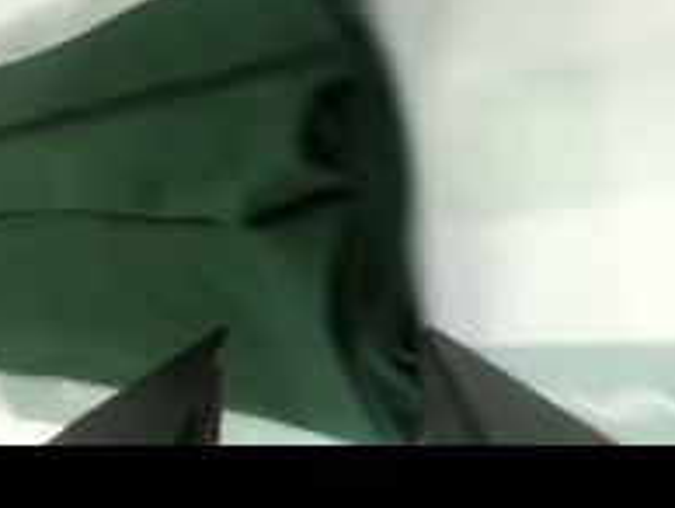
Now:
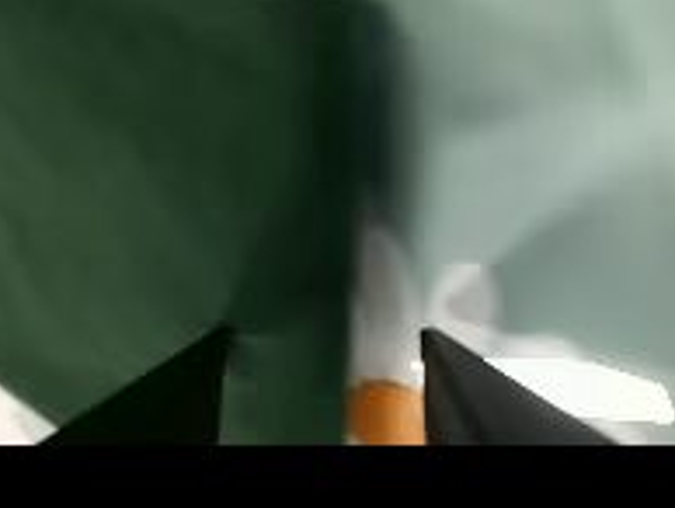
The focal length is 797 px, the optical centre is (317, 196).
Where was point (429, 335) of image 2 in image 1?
on the gripper
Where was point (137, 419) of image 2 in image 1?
on the gripper
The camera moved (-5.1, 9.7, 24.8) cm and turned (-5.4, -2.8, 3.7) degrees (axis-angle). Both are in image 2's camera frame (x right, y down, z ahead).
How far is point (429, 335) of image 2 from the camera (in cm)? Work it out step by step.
In image 1: it moves with the camera, so can't triangulate
Estimated depth ≈ 18.7 cm
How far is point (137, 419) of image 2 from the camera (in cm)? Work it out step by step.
In image 1: it moves with the camera, so can't triangulate
Estimated depth ≈ 14.0 cm
